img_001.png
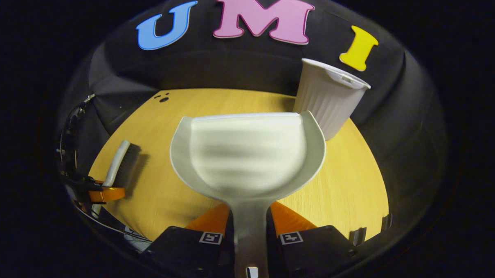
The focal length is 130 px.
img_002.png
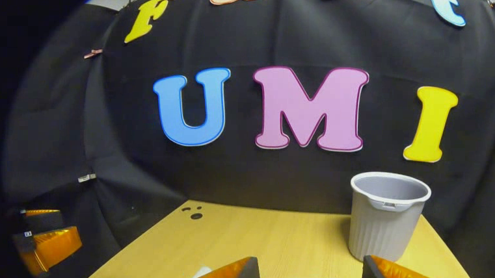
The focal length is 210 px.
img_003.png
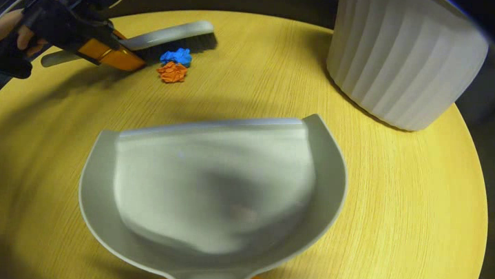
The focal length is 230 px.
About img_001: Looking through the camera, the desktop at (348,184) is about 0.27 m away.
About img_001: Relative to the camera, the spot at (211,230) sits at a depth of 0.07 m.
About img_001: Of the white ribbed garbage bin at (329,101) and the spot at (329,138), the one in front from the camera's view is the white ribbed garbage bin at (329,101).
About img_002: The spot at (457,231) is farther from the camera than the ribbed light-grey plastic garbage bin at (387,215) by 0.09 m.
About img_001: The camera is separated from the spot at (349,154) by 0.35 m.
